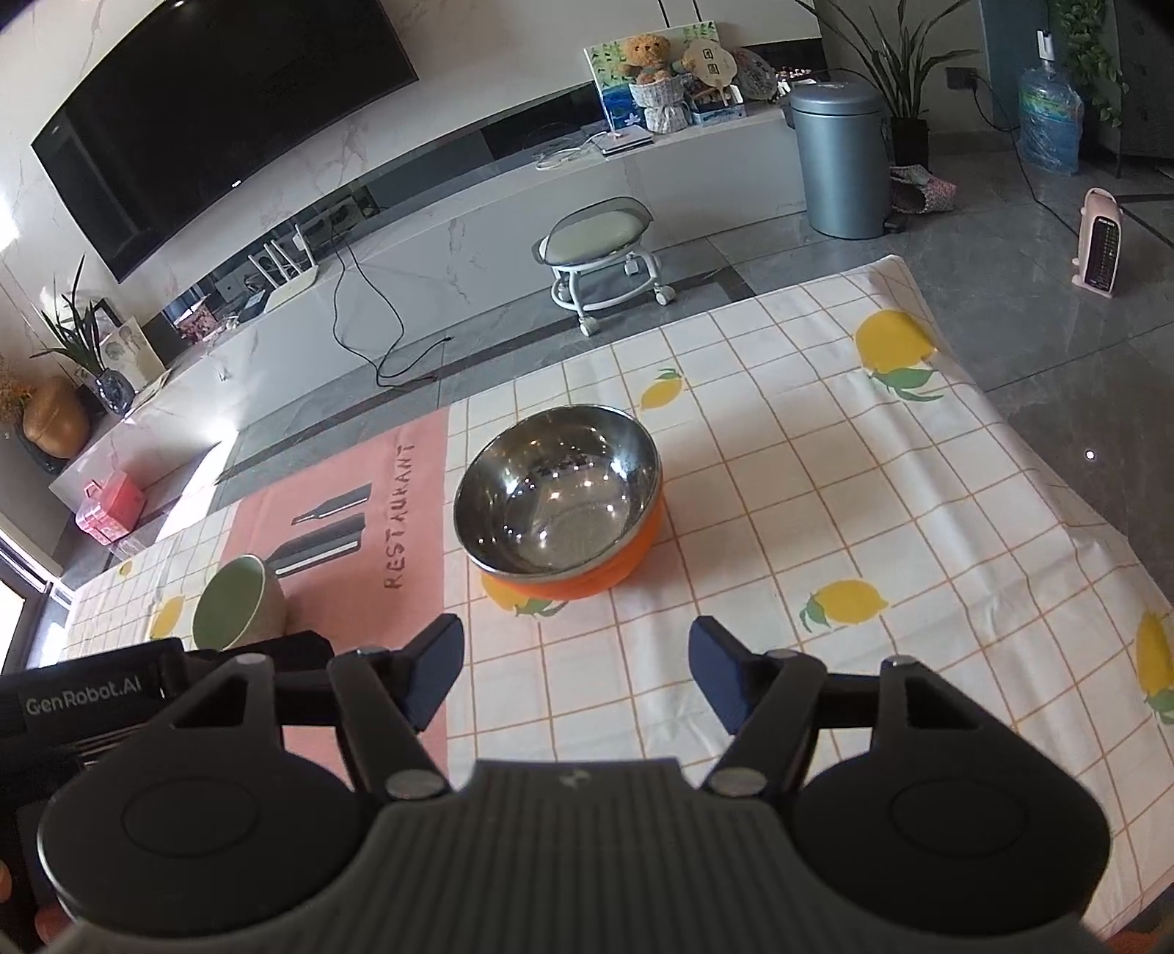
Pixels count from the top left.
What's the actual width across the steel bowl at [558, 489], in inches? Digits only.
4.8
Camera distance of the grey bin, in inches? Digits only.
39.9
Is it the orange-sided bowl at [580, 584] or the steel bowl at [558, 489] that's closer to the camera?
orange-sided bowl
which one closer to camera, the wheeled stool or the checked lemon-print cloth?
checked lemon-print cloth
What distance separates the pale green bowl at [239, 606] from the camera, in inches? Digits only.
16.0
